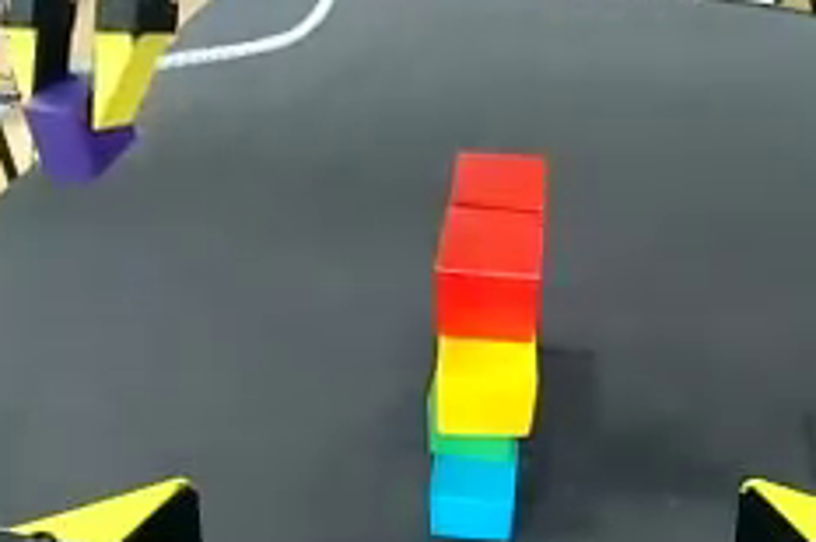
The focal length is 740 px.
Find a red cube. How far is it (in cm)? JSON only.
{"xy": [492, 250], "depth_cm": 22.1}
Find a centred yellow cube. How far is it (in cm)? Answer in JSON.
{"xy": [485, 379], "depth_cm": 22.6}
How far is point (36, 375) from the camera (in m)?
0.311
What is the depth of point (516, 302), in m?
0.217
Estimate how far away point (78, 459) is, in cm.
27.8
